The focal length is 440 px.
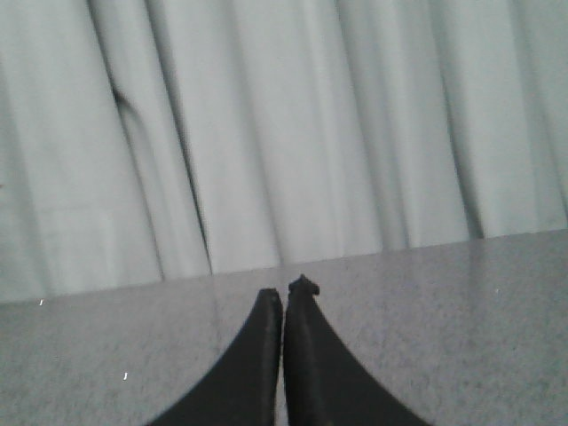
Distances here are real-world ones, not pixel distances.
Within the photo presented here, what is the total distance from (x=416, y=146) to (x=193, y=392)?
620 millimetres

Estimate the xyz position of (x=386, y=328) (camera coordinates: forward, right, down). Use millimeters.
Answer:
(422, 98, 128)

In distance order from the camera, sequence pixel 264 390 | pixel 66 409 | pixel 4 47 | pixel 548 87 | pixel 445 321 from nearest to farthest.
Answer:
pixel 264 390
pixel 66 409
pixel 445 321
pixel 4 47
pixel 548 87

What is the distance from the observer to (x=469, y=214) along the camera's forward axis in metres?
0.69

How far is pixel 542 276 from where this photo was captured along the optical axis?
50.1cm

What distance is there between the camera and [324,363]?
7.8 centimetres

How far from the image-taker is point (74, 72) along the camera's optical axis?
2.025ft

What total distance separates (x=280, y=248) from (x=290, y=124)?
195mm

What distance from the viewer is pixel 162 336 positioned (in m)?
0.47

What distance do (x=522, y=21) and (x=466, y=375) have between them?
0.55 meters

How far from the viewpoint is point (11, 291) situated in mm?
653

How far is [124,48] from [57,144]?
16.8 centimetres

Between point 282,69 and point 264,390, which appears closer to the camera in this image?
point 264,390

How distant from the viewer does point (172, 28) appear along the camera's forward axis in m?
0.62

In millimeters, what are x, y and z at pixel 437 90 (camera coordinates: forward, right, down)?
(653, 227, -155)

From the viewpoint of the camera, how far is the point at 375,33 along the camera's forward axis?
64.3 cm

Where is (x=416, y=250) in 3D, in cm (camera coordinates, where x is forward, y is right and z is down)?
(64.9, 19.5, 8.2)

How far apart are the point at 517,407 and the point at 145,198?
529 mm

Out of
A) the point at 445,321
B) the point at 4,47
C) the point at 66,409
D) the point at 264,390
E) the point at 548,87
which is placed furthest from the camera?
the point at 548,87

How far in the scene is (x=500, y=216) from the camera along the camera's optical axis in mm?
675

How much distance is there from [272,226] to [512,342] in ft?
1.22

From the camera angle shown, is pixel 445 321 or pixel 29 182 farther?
pixel 29 182

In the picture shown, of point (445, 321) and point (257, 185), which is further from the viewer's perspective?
point (257, 185)
